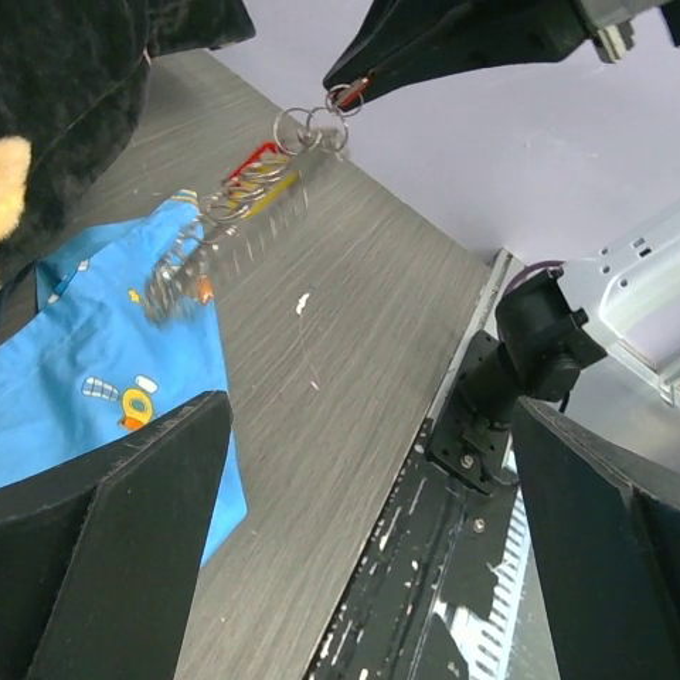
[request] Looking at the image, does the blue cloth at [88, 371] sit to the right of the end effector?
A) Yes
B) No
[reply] B
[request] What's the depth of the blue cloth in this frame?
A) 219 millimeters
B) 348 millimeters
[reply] B
